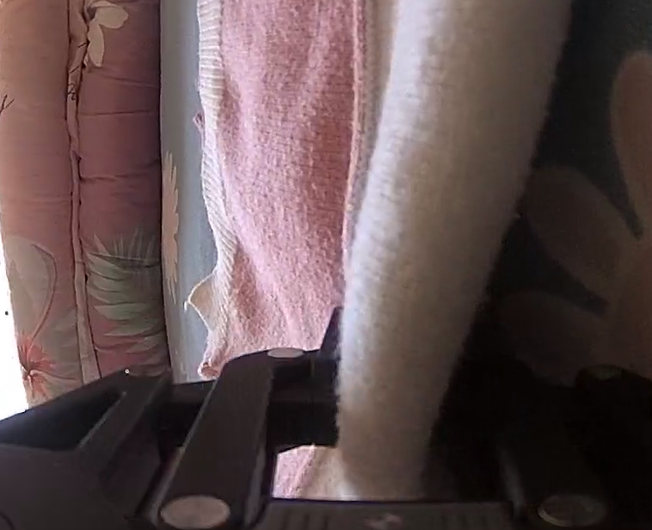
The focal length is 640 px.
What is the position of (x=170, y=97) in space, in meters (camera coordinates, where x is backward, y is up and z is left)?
(-0.598, 0.159, 0.153)

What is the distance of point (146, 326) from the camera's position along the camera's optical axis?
867 millimetres

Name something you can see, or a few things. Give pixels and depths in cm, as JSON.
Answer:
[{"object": "rolled pink floral quilt", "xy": [81, 73], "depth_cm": 80.8}]

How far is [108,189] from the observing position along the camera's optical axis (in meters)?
0.82

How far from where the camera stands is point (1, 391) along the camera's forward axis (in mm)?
2448

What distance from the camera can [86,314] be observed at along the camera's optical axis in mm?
867

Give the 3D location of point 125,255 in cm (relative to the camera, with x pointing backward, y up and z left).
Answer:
(-84.1, 0.8, 27.2)

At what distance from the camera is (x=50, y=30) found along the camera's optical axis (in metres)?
0.78

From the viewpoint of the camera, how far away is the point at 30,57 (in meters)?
0.77

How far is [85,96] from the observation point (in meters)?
0.81

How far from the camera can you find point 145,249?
33.30 inches

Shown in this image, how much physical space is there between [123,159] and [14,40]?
0.23 meters
